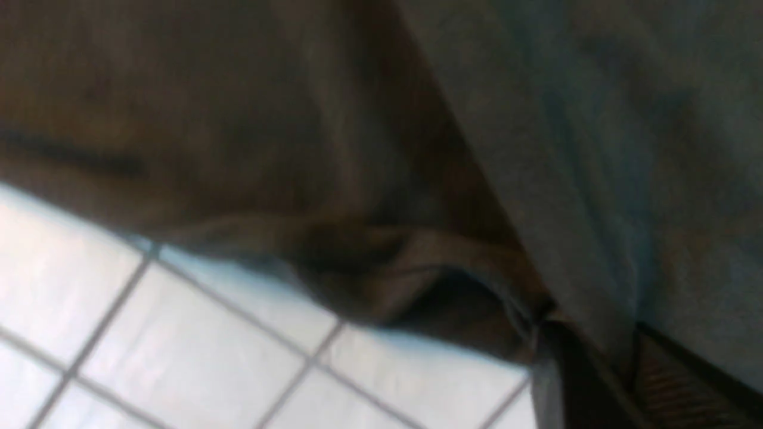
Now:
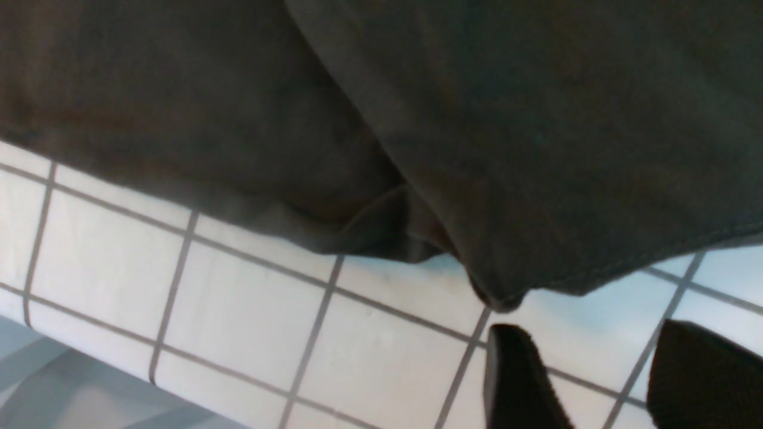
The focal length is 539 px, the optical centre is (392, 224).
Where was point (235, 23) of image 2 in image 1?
[199, 165]
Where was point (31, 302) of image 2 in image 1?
out of view
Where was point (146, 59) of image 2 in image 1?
[70, 168]
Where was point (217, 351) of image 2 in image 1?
out of view
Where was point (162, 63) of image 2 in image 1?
[90, 180]
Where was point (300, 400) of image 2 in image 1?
out of view
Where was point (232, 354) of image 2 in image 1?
out of view
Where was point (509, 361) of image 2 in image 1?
on the gripper
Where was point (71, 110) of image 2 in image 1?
out of view
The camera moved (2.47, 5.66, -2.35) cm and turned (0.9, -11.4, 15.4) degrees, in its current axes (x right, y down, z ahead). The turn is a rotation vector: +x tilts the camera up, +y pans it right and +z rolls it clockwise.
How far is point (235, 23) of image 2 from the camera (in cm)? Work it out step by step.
Same point in image 1: (199, 165)
Lens distortion: small
Corrected for the turn = (199, 165) rotated by (-0.9, 11.4, -15.4) degrees = (305, 213)
Shift in y = 213 - 23 = 190 px
Pixels from centre = 213 - 224 = -11 px
Depth = (focal length * move down - pixels from centre * move ahead) / shift = (539 * 5.66 - (-11) * (-2.35)) / 190 = (3050.74 - 25.85) / 190 = 3024.89 / 190 = 15.9 cm
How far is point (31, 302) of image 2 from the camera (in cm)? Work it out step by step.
Same point in image 1: out of view, so can't triangulate
Depth by eye: about 19.3 cm
